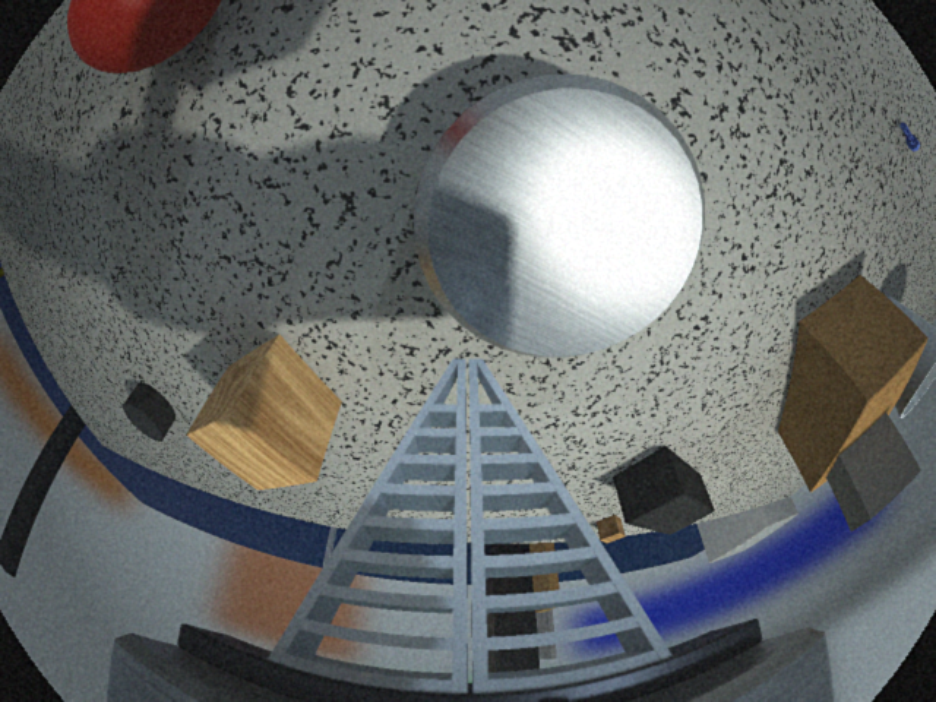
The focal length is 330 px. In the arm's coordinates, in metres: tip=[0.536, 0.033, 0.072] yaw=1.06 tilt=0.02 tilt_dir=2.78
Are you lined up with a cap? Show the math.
Cap: pixel (149, 411)
Spot straight below the gripper: (467, 306)
Offset right in the image ≈ -0.228 m
Offset up in the image ≈ -0.062 m
Image right, in the arm's axes = (cos(yaw), sin(yaw)) = (cos(1.06), sin(1.06)) = (0.489, 0.872)
Image up, in the arm's axes = (-sin(yaw), cos(yaw)) = (-0.872, 0.489)
Move = offset right * image right + offset up * image up = -0.228 * (0.489, 0.872) + (-0.062) * (-0.872, 0.489) = (-0.057, -0.229) m
Target = tip + move = (0.536, 0.033) + (-0.057, -0.229) = (0.479, -0.196) m
Length of the move = sqrt((-0.057)^2 + (-0.229)^2) = 0.236 m
Lined up (within 0.02 m)? 0.236 >= 0.02, so no
